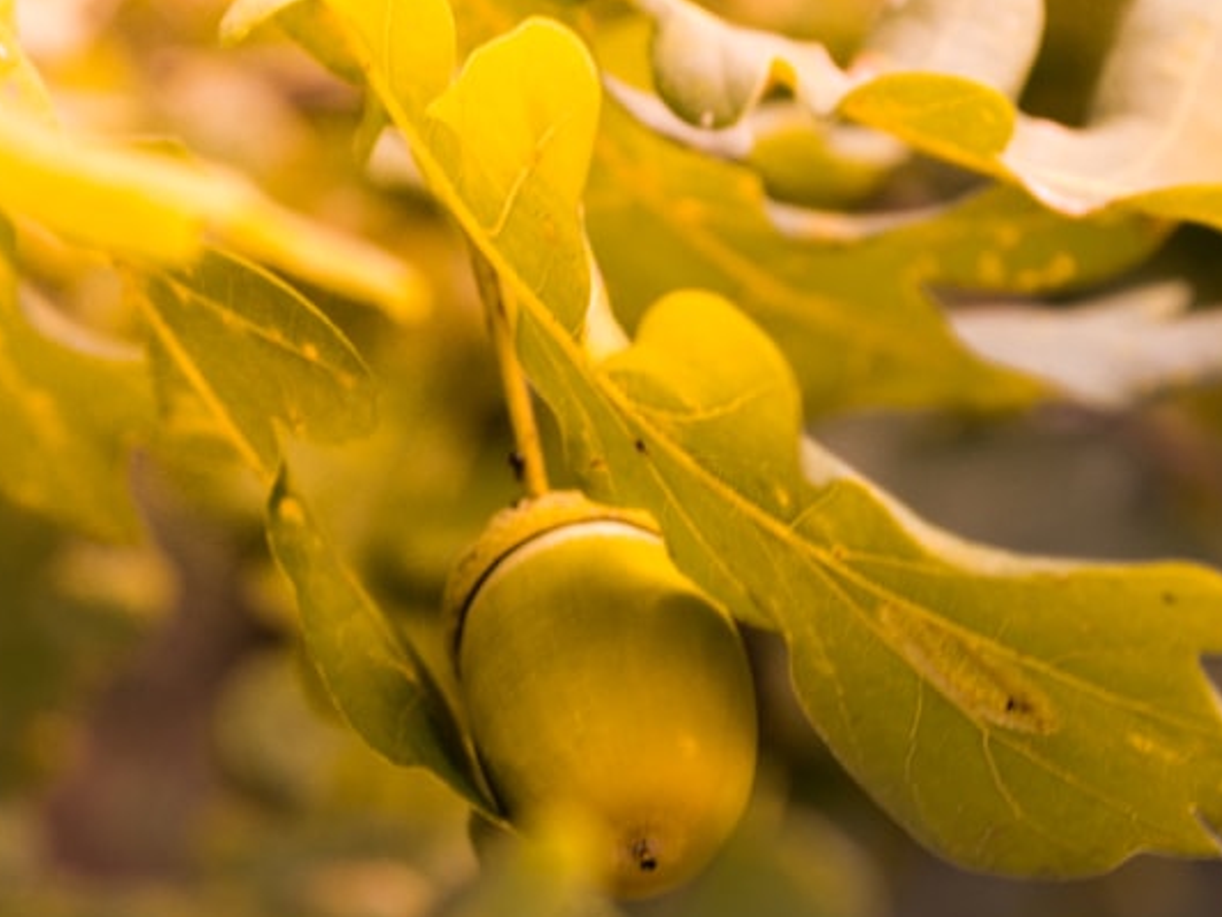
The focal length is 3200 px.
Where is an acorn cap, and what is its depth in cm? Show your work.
Position in the image: (524, 534)
Edge pixels: (444, 589), (648, 513)
Size in pixels = sqrt((648 - 444)^2 + (589 - 513)^2) = 218 px
Physical size: about 1.3 cm
Distance from the camera = focal length * physical size / size in pixels = 3200 * 1.3 / 218 = 19.1 cm
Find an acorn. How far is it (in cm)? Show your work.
Position in the image: (605, 686)
Edge pixels: (513, 506), (697, 869)
Size in pixels = sqrt((697 - 513)^2 + (869 - 506)^2) = 407 px
Physical size: about 2.4 cm
Distance from the camera = focal length * physical size / size in pixels = 3200 * 2.4 / 407 = 18.9 cm
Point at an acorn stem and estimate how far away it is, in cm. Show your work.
Position in the image: (513, 382)
Edge pixels: (481, 253), (538, 495)
Size in pixels = sqrt((538 - 481)^2 + (495 - 253)^2) = 249 px
Physical size: about 1.5 cm
Distance from the camera = focal length * physical size / size in pixels = 3200 * 1.5 / 249 = 19.3 cm
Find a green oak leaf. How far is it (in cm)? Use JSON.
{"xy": [828, 555], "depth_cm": 18.0}
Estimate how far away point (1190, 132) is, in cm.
21.9
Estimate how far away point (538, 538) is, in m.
0.19
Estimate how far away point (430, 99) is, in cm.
18.1
